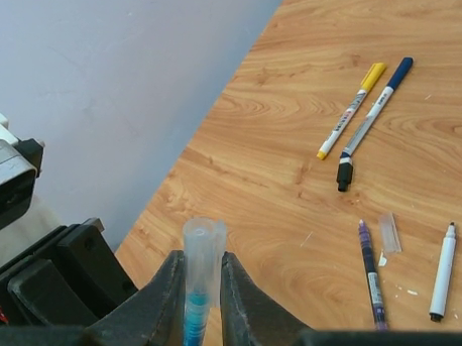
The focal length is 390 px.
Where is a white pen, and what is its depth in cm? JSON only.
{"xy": [439, 297], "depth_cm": 30.8}
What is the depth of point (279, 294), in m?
0.43
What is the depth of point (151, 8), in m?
0.72
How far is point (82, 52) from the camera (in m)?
0.69
